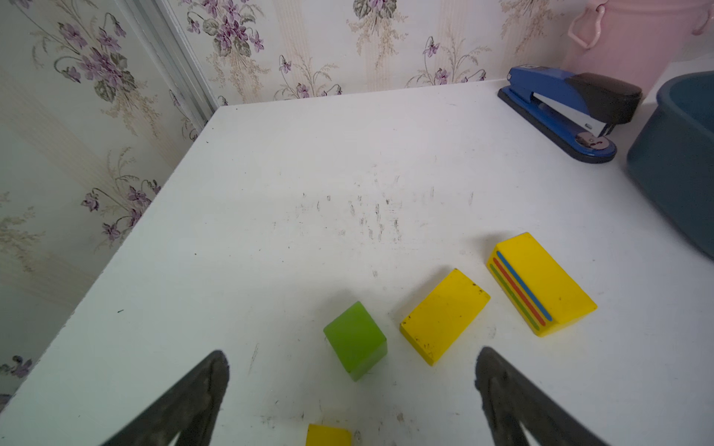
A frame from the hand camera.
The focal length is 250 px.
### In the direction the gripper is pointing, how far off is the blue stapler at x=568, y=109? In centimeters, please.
It's 22.4 cm.

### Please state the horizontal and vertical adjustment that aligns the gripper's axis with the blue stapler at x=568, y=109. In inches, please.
Go 9.0 in right and 2.6 in up.

